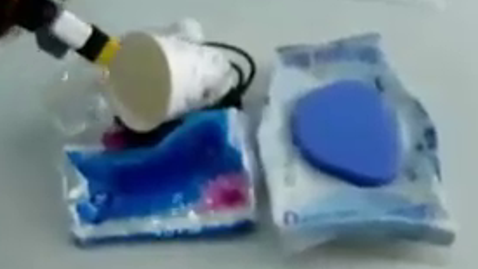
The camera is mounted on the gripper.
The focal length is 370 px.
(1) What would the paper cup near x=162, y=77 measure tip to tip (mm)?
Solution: About 89 mm, I think.
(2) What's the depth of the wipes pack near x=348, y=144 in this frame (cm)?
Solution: Depth: 24.3 cm.
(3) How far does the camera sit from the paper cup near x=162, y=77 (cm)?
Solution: I'd say 23.2 cm.
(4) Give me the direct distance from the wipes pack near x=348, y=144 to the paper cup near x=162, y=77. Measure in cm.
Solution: I get 13.2 cm.
